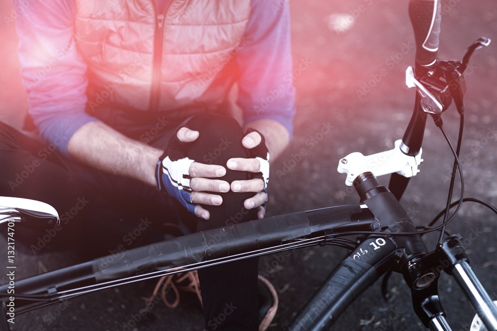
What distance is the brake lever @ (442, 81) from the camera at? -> 80.3 cm
